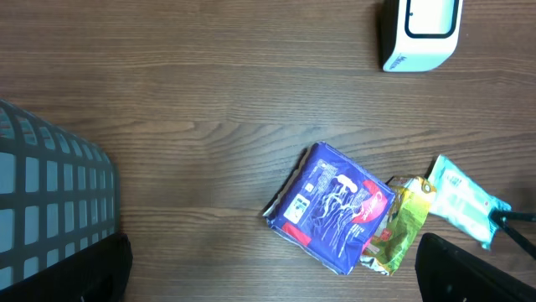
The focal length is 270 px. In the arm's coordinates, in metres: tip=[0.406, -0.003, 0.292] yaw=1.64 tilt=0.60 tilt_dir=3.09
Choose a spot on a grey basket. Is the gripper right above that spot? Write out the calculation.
Grey basket: at (59, 172)
Where the gripper would land: (251, 203)
Gap right in the picture: about -0.169 m
Gap up in the picture: about 0.034 m
Picture right, in the arm's axes = (cos(yaw), sin(yaw)) = (cos(1.64), sin(1.64)) = (-0.069, 0.998)
Picture up, in the arm's axes = (-sin(yaw), cos(yaw)) = (-0.998, -0.069)
Move = gap right * picture right + gap up * picture up = -0.169 * (-0.069, 0.998) + 0.034 * (-0.998, -0.069) = (-0.022, -0.171) m
Goal = tip + move = (0.406, -0.003) + (-0.022, -0.171) = (0.384, -0.174) m
Distance to move = sqrt((-0.022)^2 + (-0.171)^2) = 0.172 m
Lined up (within 0.02 m)? 0.172 >= 0.02, so no
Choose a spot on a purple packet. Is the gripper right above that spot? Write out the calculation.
Purple packet: at (327, 212)
Where the gripper would land: (251, 203)
Gap right in the picture: about 0.092 m
Gap up in the picture: about -0.007 m
Picture right, in the arm's axes = (cos(yaw), sin(yaw)) = (cos(1.64), sin(1.64)) = (-0.069, 0.998)
Picture up, in the arm's axes = (-sin(yaw), cos(yaw)) = (-0.998, -0.069)
Move = gap right * picture right + gap up * picture up = 0.092 * (-0.069, 0.998) + (-0.007) * (-0.998, -0.069) = (0.001, 0.092) m
Goal = tip + move = (0.406, -0.003) + (0.001, 0.092) = (0.407, 0.089) m
Distance to move = sqrt(0.001^2 + 0.092^2) = 0.092 m
Lined up (within 0.02 m)? 0.092 >= 0.02, so no
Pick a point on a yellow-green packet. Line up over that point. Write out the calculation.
Yellow-green packet: at (382, 256)
Where the gripper would land: (251, 203)
Gap right in the picture: about 0.164 m
Gap up in the picture: about -0.062 m
Picture right, in the arm's axes = (cos(yaw), sin(yaw)) = (cos(1.64), sin(1.64)) = (-0.069, 0.998)
Picture up, in the arm's axes = (-sin(yaw), cos(yaw)) = (-0.998, -0.069)
Move = gap right * picture right + gap up * picture up = 0.164 * (-0.069, 0.998) + (-0.062) * (-0.998, -0.069) = (0.051, 0.168) m
Goal = tip + move = (0.406, -0.003) + (0.051, 0.168) = (0.457, 0.165) m
Distance to move = sqrt(0.051^2 + 0.168^2) = 0.176 m
Already lined up (within 0.02 m)? 0.176 >= 0.02, so no
